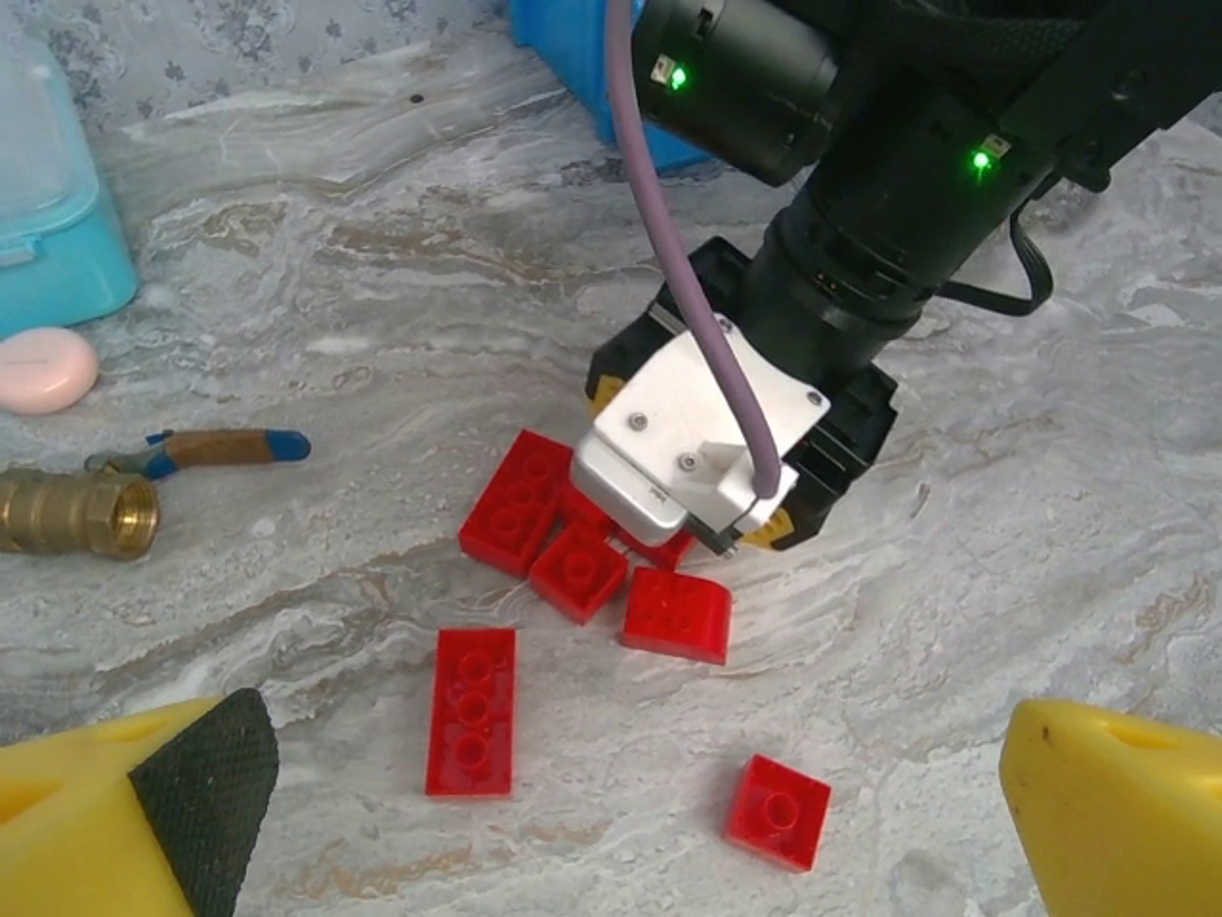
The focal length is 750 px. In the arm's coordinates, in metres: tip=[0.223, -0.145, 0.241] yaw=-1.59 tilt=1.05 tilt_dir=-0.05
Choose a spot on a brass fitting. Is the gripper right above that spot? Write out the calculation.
Brass fitting: pixel (52, 514)
Where the gripper would land: (592, 894)
Offset right in the image ≈ -0.233 m
Offset up in the image ≈ 0.132 m
Image right, in the arm's axes = (cos(yaw), sin(yaw)) = (cos(-1.59), sin(-1.59)) = (-0.019, -1.000)
Image up, in the arm's axes = (-sin(yaw), cos(yaw)) = (1.000, -0.019)
Move = offset right · image right + offset up · image up = -0.233 · (-0.019, -1.000) + 0.132 · (1.000, -0.019) = (0.136, 0.230) m
Goal = tip + move = (0.223, -0.145) + (0.136, 0.230) = (0.359, 0.085) m
Distance to move = √(0.136² + 0.230²) = 0.267 m
Lined up (within 0.02 m)? 0.267 ≥ 0.02, so no
